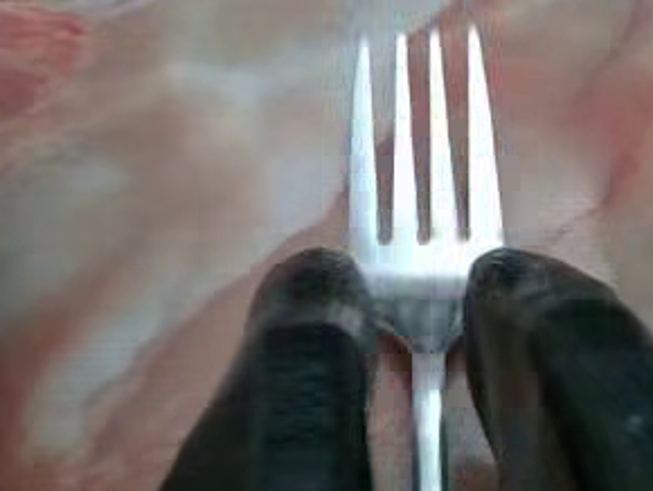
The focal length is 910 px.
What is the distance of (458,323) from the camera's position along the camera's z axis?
13.1cm

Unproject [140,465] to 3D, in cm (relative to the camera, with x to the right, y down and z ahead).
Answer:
(-2.4, 2.9, 11.9)

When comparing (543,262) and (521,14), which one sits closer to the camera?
(543,262)

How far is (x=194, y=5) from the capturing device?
18.6 cm

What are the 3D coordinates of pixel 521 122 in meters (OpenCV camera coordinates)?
(0.034, -0.021, 0.155)

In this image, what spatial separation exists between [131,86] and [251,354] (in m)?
0.10

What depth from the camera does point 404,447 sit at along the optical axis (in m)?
0.12

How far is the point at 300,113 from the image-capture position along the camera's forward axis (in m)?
0.16

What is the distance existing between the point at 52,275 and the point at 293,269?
0.185 feet

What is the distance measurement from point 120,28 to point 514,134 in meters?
0.08

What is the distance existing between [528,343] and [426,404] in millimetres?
40

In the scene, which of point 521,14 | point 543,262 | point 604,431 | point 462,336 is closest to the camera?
point 604,431

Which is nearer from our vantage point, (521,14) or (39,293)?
(39,293)

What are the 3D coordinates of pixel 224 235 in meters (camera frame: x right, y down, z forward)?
(-0.016, -0.002, 0.143)

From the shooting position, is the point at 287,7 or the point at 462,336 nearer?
the point at 462,336

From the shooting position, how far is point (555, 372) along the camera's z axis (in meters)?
0.07

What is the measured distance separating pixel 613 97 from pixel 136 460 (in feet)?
0.33

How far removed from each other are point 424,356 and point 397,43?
0.07m

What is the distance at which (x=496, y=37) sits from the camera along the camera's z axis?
17.1 cm

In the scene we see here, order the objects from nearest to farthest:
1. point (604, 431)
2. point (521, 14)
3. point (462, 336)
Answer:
point (604, 431), point (462, 336), point (521, 14)

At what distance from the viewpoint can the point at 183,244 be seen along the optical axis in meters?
0.14

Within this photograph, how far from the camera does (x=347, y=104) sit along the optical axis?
16.1 cm

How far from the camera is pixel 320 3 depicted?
0.18 m
